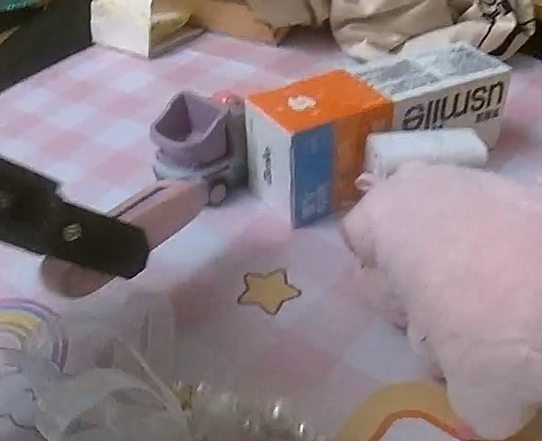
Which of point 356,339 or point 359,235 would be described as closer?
point 359,235

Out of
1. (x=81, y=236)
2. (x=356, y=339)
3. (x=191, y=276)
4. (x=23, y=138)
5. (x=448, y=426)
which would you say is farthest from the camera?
(x=23, y=138)

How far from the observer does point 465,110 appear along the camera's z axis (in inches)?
11.91

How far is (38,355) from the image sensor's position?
0.230m

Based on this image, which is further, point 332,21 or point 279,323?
point 332,21

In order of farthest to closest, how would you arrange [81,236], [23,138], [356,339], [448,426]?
[23,138], [356,339], [448,426], [81,236]

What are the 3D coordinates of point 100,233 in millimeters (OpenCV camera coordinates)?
(-52, 3, 179)

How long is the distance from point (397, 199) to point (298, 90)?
0.320 ft

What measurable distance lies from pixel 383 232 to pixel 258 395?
74 mm

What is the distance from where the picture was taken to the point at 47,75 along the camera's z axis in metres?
0.442

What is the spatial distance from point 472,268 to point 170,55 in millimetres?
341

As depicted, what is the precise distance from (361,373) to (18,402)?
135 millimetres

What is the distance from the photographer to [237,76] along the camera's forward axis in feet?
1.355

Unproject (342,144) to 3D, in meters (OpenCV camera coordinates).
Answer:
(0.032, -0.035, 0.269)

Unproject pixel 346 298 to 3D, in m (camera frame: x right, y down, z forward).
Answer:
(0.031, 0.032, 0.248)

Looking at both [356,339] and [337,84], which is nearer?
[356,339]

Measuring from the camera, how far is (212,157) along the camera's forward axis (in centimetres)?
28.7

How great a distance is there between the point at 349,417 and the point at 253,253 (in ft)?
0.308

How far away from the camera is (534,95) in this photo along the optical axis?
15.51 inches

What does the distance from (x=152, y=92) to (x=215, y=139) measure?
143 millimetres

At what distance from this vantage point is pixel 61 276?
19.0cm

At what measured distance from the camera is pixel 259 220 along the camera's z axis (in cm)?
28.9

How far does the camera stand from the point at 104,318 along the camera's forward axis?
0.801ft
